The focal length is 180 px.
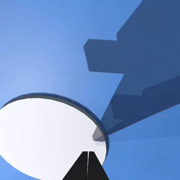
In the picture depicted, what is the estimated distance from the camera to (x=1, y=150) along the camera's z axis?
166 millimetres

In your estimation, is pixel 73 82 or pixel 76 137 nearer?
pixel 73 82

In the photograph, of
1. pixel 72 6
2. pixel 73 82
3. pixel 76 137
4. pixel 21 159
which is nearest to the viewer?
pixel 72 6

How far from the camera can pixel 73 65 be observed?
0.393ft

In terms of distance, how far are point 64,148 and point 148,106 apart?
0.078 meters

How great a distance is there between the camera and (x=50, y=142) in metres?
0.154

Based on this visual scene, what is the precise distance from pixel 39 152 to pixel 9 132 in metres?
0.032

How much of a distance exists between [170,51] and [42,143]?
0.400 feet

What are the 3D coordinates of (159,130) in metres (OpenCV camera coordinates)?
(0.054, 0.032, 0.140)

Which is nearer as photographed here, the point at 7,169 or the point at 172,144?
the point at 172,144

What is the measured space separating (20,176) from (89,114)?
11.5cm

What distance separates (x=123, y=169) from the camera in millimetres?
167

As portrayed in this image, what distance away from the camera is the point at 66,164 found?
0.546ft

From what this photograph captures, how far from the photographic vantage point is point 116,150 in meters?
0.156

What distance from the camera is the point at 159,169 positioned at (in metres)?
0.162

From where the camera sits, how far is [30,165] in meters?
0.173

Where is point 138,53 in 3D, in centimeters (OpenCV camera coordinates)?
(3.0, -2.2, 11.1)
